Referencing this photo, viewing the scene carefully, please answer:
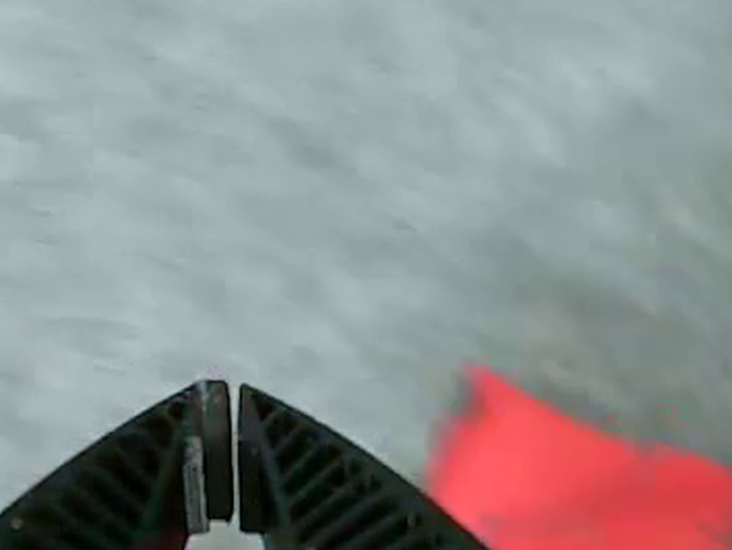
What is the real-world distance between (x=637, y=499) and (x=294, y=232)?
0.112 meters

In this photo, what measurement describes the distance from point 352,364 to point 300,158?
5.5 cm

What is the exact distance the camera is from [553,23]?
229 millimetres

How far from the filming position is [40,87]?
0.214 metres

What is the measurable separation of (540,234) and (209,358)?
0.089 metres

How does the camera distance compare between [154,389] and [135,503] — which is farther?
[154,389]

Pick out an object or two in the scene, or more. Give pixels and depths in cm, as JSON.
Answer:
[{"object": "grey table", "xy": [44, 79], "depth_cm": 21.4}]

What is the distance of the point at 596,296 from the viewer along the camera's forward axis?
0.810 feet

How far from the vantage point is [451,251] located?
23.9 cm

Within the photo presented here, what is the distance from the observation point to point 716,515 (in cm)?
25.5

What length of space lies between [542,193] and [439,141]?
2.9cm

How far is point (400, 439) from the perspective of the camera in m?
0.248

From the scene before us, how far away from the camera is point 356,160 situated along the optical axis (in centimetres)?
23.0

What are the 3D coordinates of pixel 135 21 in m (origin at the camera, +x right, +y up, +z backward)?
(-0.054, 0.059, -0.214)

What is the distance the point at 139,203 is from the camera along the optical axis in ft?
0.735

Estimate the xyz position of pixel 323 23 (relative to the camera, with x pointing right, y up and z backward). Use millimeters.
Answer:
(-10, 59, -221)

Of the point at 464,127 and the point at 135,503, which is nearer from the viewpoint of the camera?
the point at 135,503
